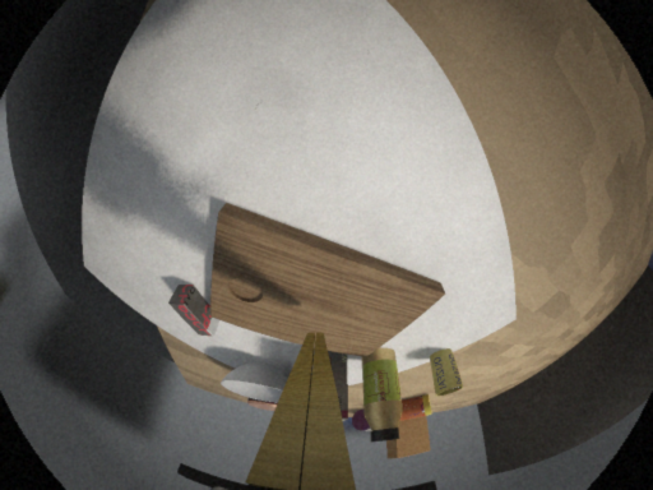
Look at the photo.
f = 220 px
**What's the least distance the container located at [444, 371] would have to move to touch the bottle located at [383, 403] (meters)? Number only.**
0.056

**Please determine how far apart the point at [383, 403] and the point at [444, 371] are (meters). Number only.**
0.099

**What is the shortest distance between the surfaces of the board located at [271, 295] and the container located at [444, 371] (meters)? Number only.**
0.104

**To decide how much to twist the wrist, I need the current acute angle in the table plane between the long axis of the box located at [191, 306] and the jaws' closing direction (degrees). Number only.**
81

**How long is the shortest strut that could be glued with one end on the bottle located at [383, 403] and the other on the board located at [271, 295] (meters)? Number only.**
0.009

